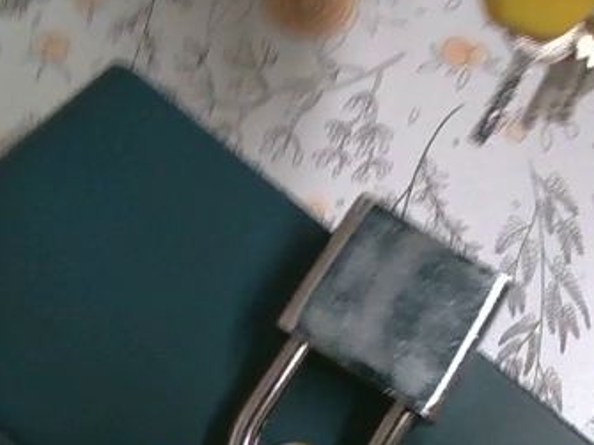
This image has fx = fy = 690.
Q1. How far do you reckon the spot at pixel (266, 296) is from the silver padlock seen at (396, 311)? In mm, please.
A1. 28 mm.

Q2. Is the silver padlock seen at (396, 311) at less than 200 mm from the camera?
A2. Yep.

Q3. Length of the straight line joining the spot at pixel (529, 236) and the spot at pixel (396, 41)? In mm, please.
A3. 98 mm.

